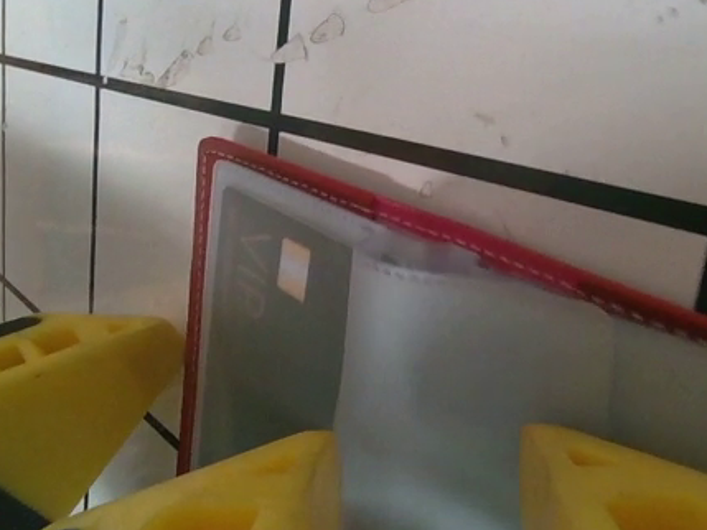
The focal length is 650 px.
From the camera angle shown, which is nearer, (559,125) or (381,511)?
(559,125)

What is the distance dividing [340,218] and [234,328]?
0.159ft

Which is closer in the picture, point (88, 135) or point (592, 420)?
point (592, 420)

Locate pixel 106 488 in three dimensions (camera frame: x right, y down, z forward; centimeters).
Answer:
(-8.8, 8.0, 24.8)

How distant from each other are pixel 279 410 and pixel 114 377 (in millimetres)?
55

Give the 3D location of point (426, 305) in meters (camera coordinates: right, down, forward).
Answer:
(0.013, 0.007, 0.113)

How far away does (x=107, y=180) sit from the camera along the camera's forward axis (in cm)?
22.0

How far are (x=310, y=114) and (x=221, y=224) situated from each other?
0.130ft

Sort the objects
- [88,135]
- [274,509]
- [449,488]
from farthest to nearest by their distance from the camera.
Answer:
[88,135], [449,488], [274,509]

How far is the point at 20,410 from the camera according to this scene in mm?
168

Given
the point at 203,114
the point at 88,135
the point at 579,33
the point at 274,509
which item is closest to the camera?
the point at 274,509

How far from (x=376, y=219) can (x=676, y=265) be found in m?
0.06

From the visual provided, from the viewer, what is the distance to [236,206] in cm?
15.6

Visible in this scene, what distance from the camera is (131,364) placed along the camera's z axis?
183 millimetres

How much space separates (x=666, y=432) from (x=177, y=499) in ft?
0.20

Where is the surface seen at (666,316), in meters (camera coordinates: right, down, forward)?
(0.042, 0.007, 0.085)

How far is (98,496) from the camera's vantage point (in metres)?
0.26

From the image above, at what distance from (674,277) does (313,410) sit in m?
0.08

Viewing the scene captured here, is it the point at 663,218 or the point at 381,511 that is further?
the point at 381,511

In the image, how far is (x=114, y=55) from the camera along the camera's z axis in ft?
0.68

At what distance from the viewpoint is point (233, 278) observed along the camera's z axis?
0.16m

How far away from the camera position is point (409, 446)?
11.7cm

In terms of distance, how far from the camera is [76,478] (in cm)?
18.7
